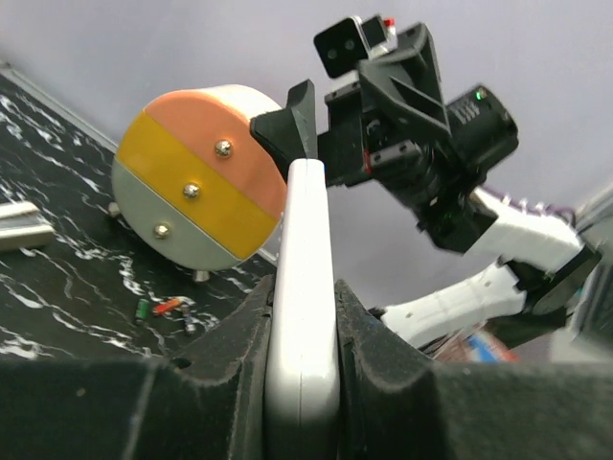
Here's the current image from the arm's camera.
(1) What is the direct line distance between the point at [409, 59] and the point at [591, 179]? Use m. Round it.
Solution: My estimate is 0.67 m.
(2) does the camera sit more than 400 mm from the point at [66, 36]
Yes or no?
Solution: Yes
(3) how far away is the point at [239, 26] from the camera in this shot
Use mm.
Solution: 679 mm or so.
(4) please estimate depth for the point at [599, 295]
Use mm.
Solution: About 724 mm from the camera.
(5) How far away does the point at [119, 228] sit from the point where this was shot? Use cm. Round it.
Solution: That's 60 cm.
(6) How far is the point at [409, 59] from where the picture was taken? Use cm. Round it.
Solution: Estimated at 28 cm.
